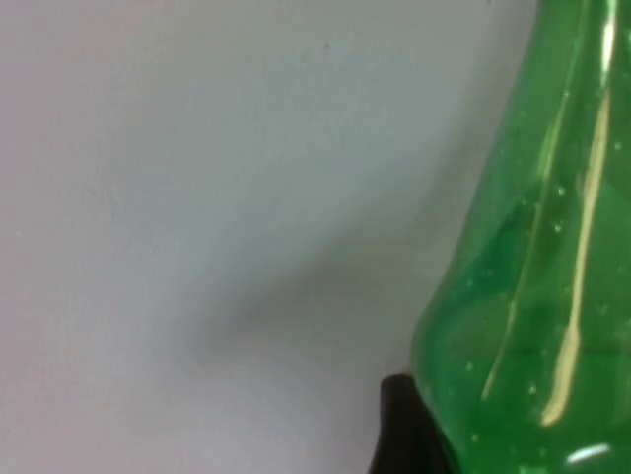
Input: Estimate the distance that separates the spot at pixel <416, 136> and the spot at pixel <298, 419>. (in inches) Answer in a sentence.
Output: Measured in 3D, the distance from the spot at pixel <416, 136> to the spot at pixel <298, 419> is 2.5 in.
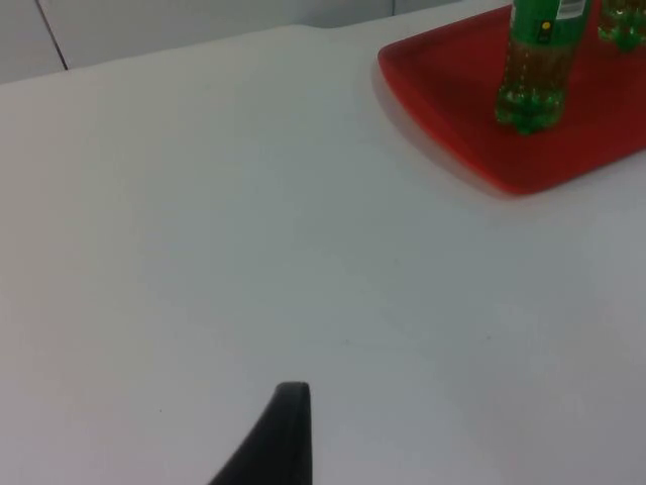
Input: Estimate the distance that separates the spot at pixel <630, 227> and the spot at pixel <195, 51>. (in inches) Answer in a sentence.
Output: Measured in 3D, the distance from the spot at pixel <630, 227> to the spot at pixel <195, 51> is 19.5 in.
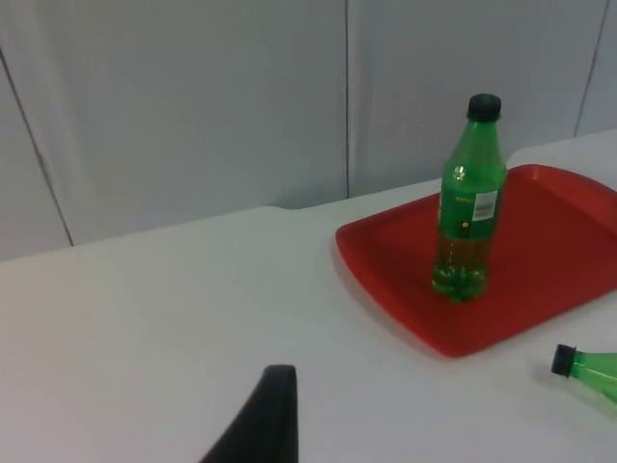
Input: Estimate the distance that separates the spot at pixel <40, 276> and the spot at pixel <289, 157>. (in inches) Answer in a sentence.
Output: Measured in 3D, the distance from the spot at pixel <40, 276> to the spot at pixel <289, 157> is 13.9 in.
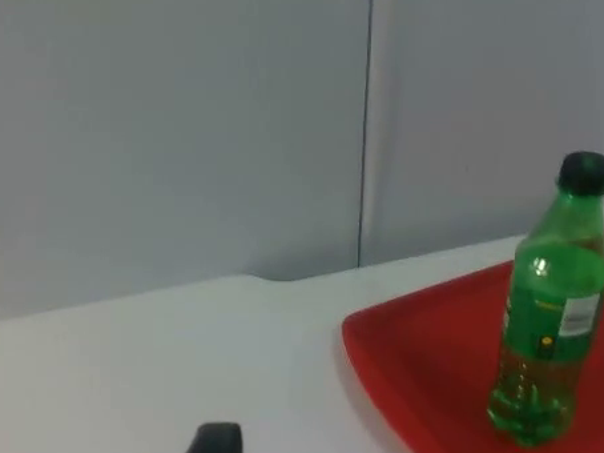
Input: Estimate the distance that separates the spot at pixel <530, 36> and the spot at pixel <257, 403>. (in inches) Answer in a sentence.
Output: Measured in 3D, the distance from the spot at pixel <530, 36> to the spot at pixel <257, 403> is 15.7 in.
